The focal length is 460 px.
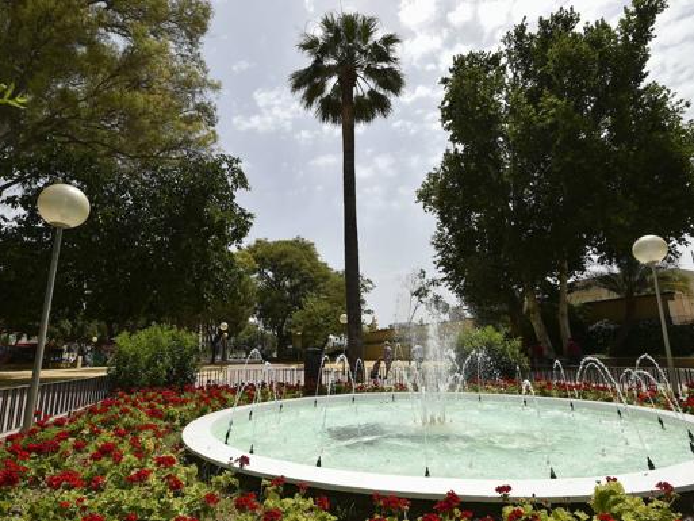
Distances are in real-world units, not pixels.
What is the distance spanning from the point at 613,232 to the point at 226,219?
1699 cm

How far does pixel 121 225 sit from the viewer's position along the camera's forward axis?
19423 millimetres

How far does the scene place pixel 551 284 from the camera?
90.2ft

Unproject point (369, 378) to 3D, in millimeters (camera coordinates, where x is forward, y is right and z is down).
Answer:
(17689, 883, 4524)

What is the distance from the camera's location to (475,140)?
24073mm

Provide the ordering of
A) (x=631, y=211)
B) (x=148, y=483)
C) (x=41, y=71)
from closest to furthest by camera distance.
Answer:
(x=148, y=483)
(x=41, y=71)
(x=631, y=211)

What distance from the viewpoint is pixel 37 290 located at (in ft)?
58.4

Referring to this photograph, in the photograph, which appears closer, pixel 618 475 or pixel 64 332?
pixel 618 475

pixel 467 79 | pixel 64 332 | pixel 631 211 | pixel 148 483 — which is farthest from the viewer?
pixel 64 332

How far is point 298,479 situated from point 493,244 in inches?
926

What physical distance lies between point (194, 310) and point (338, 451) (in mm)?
17283

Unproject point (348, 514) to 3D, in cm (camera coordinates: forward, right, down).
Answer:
(388, 1, 215)

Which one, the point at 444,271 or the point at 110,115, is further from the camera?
the point at 444,271

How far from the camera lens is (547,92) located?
859 inches

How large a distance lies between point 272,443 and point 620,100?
21525 mm

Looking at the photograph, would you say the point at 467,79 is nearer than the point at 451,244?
Yes

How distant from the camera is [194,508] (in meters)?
3.71

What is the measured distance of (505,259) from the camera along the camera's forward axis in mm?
24544

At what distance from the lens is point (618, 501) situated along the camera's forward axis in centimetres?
322

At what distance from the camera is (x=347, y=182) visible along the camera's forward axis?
16000mm

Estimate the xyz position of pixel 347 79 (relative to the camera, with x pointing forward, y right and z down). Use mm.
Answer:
(16812, -1, -6624)

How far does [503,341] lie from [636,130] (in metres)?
12.3

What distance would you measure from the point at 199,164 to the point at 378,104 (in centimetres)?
855
